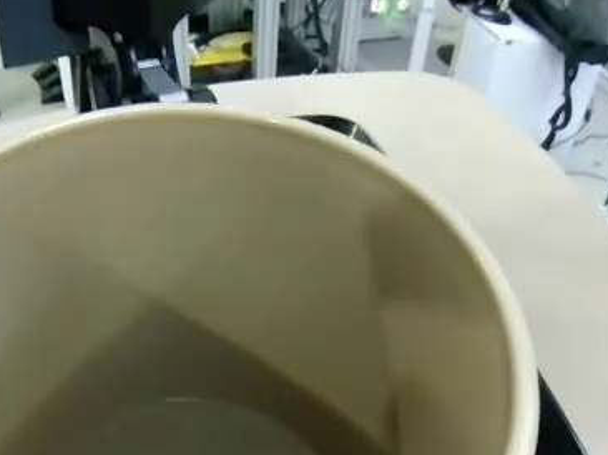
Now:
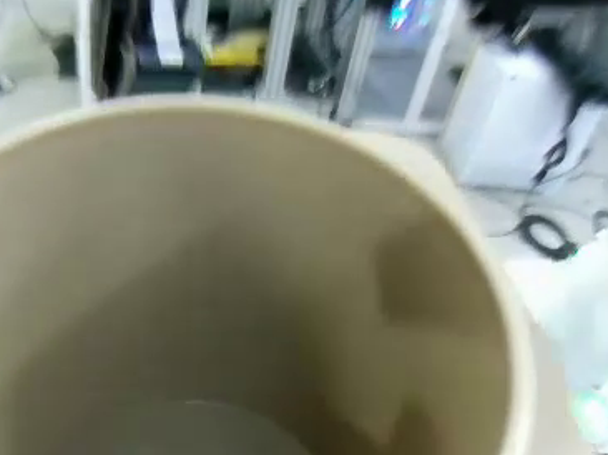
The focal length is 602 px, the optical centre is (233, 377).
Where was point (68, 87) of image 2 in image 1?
[53, 108]
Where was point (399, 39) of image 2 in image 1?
[385, 21]
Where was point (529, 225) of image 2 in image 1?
hidden
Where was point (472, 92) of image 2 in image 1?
[469, 62]
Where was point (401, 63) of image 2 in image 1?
[390, 45]
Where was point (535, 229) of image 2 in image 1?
hidden
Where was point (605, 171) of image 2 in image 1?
out of view
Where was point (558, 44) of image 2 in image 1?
[547, 5]
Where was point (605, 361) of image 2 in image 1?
out of view
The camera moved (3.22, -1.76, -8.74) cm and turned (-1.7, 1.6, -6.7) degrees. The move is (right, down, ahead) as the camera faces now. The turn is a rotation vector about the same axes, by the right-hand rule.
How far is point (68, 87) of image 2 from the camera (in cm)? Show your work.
Same point in image 1: (53, 108)
Lens distortion: too large to triangulate
Depth ≈ 212.5 cm
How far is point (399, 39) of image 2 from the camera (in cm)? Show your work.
Same point in image 1: (385, 21)
Lens distortion: too large to triangulate
Depth ≈ 253.5 cm
